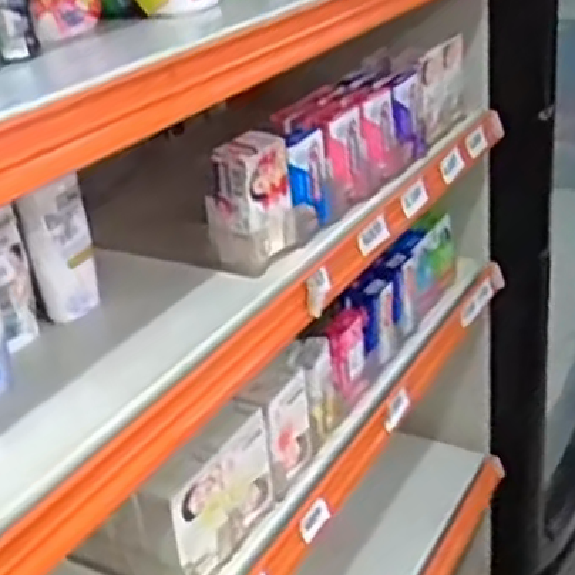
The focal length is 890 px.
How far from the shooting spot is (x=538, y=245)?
1.178m

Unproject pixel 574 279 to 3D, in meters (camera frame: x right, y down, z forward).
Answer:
(0.571, -0.016, 1.775)

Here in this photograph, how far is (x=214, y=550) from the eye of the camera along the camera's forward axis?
0.702m

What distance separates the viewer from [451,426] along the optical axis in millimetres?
1368

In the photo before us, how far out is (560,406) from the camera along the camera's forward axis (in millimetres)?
1759

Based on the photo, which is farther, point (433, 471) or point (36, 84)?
point (433, 471)

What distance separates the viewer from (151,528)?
2.166ft

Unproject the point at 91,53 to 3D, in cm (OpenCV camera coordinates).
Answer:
(-14.6, -17.4, 65.9)

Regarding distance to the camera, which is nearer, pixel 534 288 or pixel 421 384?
pixel 421 384

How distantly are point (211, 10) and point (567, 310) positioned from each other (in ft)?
4.257

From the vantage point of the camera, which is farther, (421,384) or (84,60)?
(421,384)

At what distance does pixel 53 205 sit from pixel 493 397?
87.9cm

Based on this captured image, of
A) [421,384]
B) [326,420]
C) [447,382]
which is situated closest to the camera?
[326,420]

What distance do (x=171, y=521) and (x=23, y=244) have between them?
0.747 feet

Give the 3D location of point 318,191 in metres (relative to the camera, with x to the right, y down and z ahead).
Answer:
(0.026, -0.083, 0.767)

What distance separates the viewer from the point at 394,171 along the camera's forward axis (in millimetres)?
877

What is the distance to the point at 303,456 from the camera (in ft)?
2.654

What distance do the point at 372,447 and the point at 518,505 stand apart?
640 mm

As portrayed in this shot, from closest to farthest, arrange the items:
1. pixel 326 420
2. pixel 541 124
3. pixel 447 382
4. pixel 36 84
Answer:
pixel 36 84
pixel 326 420
pixel 541 124
pixel 447 382

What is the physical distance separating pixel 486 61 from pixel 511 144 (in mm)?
113

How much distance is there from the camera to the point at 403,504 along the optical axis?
4.400ft

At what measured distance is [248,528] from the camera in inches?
29.15

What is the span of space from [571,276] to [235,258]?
1.254 meters
